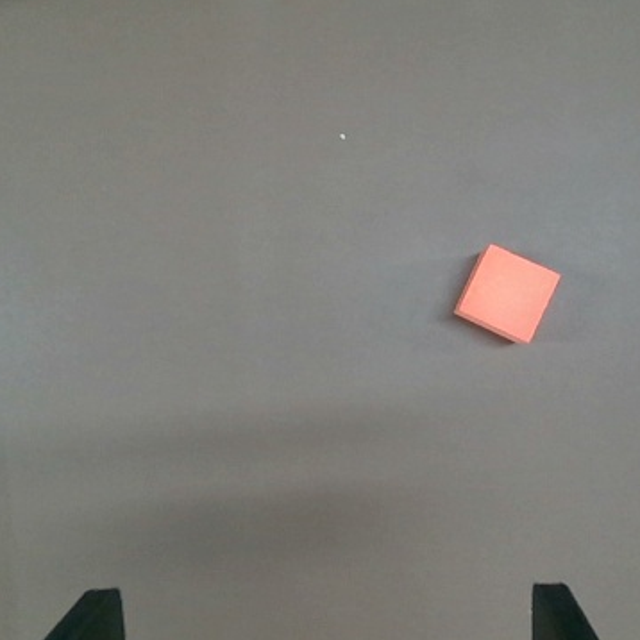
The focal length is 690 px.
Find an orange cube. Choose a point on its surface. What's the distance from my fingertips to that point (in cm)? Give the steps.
Where the fingertips would meet: at (328, 597), depth ≈ 16.4 cm
Orange cube: at (508, 294), depth ≈ 55.1 cm
Forward = object depth − fingertip depth = 55.1 − 16.4 = 38.7 cm
Right of the fingertips ≈ 11.8 cm
Down from the fingertips ≈ -10.1 cm
Total distance = √(forward² + right² + down²) = √(38.7² + 11.8² + (-10.1)²) = 41.7 cm
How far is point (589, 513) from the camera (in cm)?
60.8
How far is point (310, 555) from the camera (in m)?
0.621
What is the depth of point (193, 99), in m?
0.618
